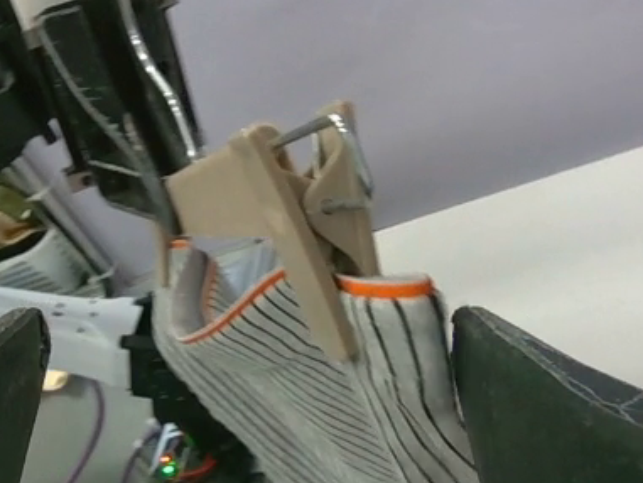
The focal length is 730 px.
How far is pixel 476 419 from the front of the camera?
138 millimetres

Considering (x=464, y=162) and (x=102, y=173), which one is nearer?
(x=102, y=173)

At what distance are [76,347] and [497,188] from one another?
1.635 feet

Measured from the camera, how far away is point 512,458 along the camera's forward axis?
0.12 metres

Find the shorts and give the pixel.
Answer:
(336, 404)

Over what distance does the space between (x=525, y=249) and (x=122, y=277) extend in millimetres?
545

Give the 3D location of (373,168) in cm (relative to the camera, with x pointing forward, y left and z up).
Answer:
(84.6, -5.8, 8.4)

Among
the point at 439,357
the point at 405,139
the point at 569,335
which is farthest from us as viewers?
the point at 405,139

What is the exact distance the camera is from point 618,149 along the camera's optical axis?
79.5 centimetres

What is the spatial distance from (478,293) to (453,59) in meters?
0.25

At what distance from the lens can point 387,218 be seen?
888 mm

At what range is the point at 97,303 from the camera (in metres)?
0.59

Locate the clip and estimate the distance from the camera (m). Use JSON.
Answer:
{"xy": [284, 222], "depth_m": 0.158}

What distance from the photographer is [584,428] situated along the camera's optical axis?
0.307ft

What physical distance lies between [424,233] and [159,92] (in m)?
0.47

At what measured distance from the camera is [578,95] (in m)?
0.76

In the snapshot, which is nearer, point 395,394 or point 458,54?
point 395,394

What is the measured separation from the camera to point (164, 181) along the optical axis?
0.33m

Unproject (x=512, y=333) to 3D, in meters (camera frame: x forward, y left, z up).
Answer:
(0.126, -0.032, -0.015)
